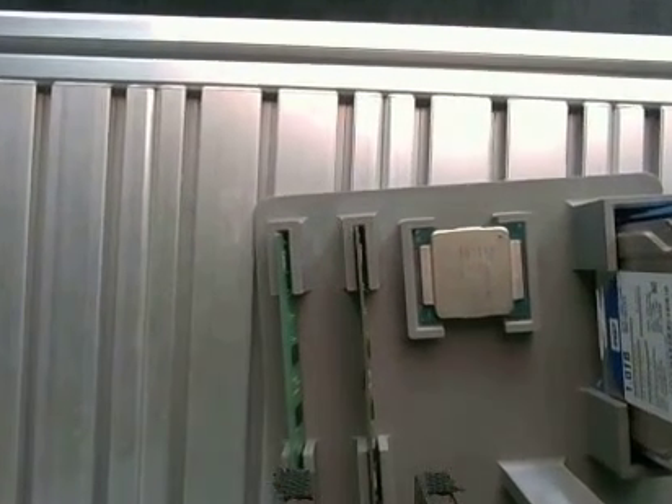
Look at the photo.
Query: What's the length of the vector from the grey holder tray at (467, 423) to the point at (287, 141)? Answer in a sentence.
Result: The 3D distance between the grey holder tray at (467, 423) and the point at (287, 141) comes to 17.1 cm.
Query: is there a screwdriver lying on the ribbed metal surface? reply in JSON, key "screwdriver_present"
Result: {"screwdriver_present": false}
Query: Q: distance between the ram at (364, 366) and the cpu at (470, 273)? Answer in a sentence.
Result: The Euclidean distance from the ram at (364, 366) to the cpu at (470, 273) measures 7.0 cm.
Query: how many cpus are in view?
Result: There is one CPU in view.
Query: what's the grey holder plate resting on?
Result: the ribbed metal surface
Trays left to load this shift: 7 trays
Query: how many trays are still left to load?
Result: 7 trays
